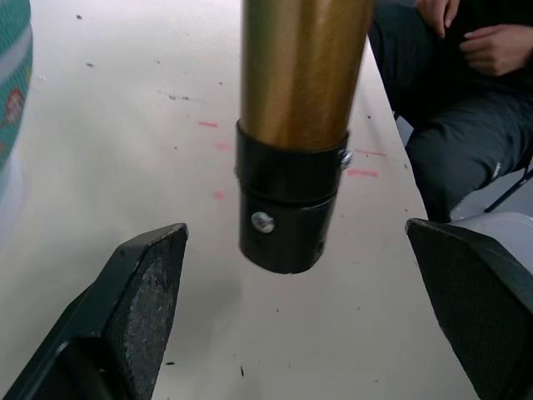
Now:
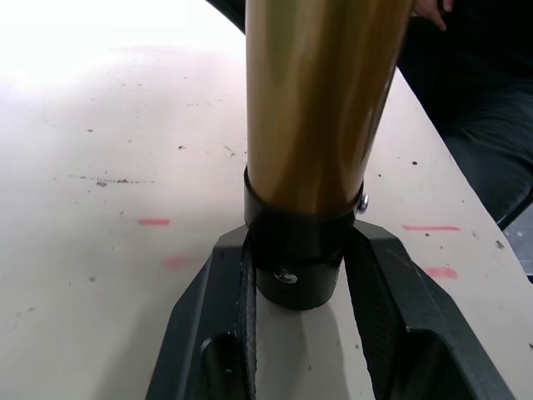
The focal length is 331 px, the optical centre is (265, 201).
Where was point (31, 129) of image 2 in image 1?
[118, 55]
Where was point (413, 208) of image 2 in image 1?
[361, 141]
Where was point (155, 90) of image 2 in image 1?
[200, 41]
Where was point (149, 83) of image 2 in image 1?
[195, 35]
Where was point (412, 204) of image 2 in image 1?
[361, 139]
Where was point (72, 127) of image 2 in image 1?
[146, 58]
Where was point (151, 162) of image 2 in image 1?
[202, 89]
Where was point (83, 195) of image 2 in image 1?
[161, 102]
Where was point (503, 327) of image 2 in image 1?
[395, 202]
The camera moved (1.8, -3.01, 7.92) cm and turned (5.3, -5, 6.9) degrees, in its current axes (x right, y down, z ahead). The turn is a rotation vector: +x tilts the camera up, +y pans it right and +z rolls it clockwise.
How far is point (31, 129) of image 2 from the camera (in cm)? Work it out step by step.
In image 1: (118, 55)
Lens distortion: small
Without the rotation = (118, 55) rotated by (-5.3, 5, -6.9) degrees = (142, 110)
Parallax in x = 142 - 31 = 111 px
Pixels from centre = 142 - 265 = -123 px
Depth = (focal length × move right - pixels from centre × move ahead) / parallax = (331 × 1.8 - (-123) × 7.92) / 111 = (595.8 - (-974.16)) / 111 = 1569.96 / 111 = 14.1 cm
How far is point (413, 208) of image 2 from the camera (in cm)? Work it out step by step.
In image 1: (361, 141)
Lens distortion: small
Without the rotation = (361, 141) rotated by (-5.3, 5, -6.9) degrees = (385, 158)
Parallax in y = 158 - 208 = -50 px
Pixels from centre = 158 - 201 = -43 px
Depth = (focal length × move down - pixels from centre × move ahead) / parallax = (331 × (-3.01) - (-43) × 7.92) / (-50) = (-996.31 - (-340.56)) / (-50) = -655.75 / (-50) = 13.1 cm
